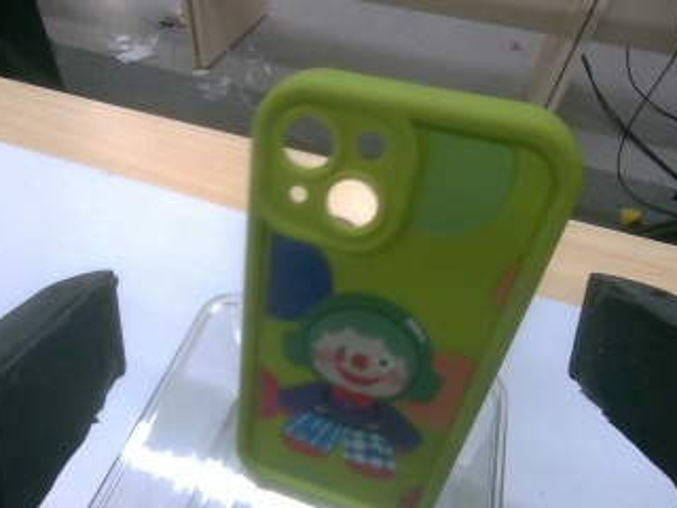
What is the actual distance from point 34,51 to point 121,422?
1.387 m

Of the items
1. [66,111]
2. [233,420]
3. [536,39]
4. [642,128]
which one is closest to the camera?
[233,420]

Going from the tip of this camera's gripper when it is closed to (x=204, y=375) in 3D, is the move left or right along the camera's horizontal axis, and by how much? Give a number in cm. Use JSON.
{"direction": "left", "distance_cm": 6.4}

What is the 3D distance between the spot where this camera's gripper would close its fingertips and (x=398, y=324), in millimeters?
28

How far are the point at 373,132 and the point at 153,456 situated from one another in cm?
16.6

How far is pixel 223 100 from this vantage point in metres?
1.522

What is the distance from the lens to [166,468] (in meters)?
0.187

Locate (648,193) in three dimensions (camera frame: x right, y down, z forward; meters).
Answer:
(0.873, -0.171, 1.367)

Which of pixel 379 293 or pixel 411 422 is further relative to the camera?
pixel 411 422

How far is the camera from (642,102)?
5.495ft

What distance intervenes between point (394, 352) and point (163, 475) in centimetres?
12.0

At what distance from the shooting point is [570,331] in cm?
25.5

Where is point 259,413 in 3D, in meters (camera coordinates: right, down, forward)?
(-0.029, 0.057, 0.163)

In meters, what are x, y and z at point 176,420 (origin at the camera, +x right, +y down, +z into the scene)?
(-0.073, 0.074, 0.200)

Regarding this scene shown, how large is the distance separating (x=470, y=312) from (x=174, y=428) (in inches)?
5.69

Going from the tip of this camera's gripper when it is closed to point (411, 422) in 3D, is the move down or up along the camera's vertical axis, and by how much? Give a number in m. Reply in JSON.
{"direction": "down", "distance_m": 0.046}

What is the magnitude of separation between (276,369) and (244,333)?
0.055 ft

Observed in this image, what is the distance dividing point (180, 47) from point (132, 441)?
6.085 ft

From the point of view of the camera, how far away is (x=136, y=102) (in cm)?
148.1

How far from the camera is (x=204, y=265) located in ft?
0.850

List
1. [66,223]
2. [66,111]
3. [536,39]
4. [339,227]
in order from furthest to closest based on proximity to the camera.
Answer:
[536,39], [66,111], [66,223], [339,227]

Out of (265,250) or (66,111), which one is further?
(66,111)

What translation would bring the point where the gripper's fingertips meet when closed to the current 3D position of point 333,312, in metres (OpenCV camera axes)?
(-0.002, 0.010, 0.020)

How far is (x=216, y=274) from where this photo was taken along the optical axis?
25.6 centimetres

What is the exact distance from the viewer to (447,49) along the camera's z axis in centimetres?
190.0

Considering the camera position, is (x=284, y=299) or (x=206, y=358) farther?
(x=206, y=358)

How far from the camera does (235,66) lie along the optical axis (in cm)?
167.1
